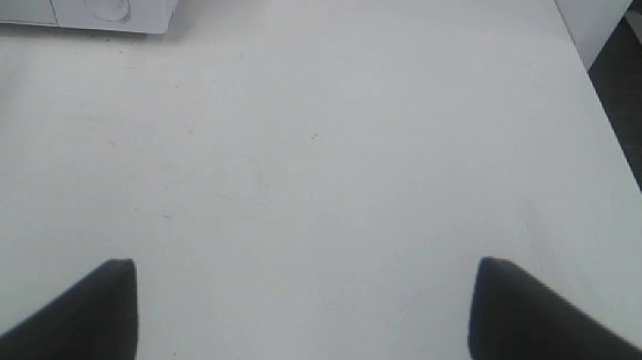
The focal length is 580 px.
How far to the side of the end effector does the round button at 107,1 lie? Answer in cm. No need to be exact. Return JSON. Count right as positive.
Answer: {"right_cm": -16}
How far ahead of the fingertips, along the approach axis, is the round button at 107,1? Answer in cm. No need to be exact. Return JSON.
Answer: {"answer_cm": 40}
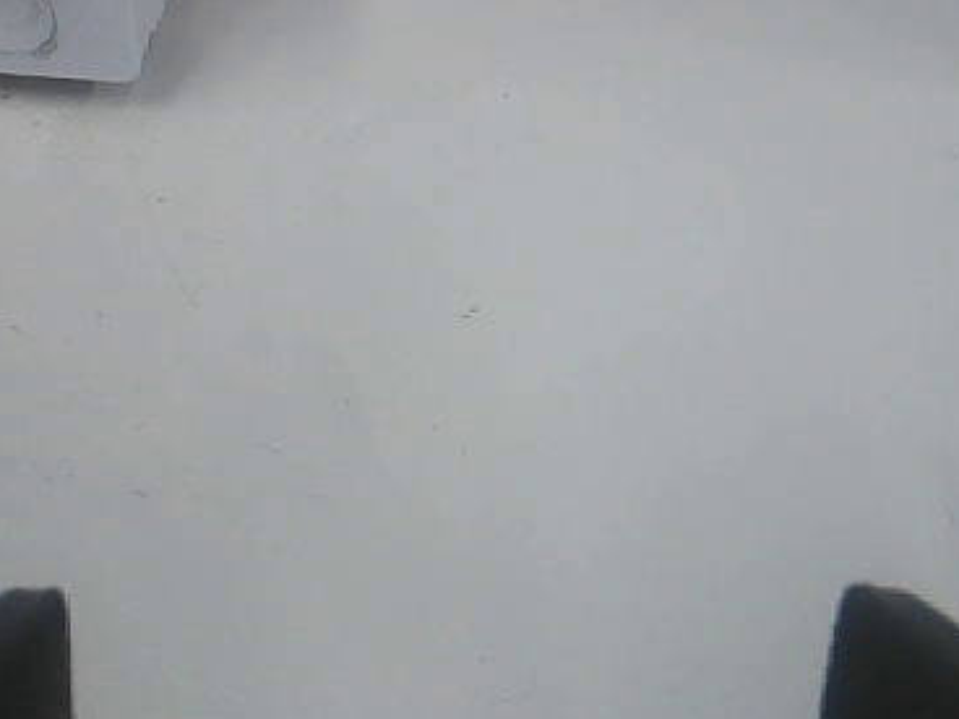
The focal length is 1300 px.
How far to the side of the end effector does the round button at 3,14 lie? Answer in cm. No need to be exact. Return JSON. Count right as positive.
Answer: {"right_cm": -16}
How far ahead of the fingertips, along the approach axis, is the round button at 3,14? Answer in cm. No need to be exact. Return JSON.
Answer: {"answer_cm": 40}
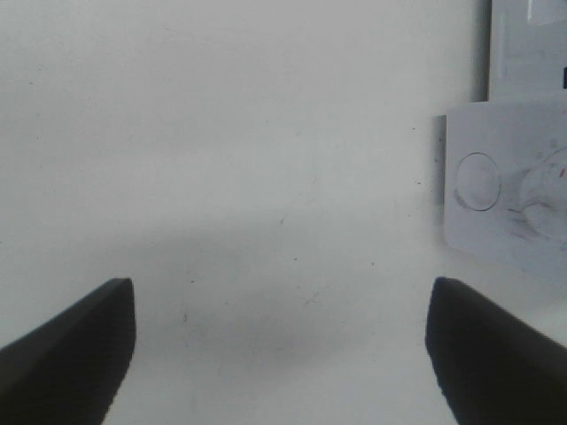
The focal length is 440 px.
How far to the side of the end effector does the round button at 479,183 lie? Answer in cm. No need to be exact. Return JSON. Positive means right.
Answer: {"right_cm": 13}
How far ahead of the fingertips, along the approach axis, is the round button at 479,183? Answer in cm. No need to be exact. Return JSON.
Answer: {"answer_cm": 16}
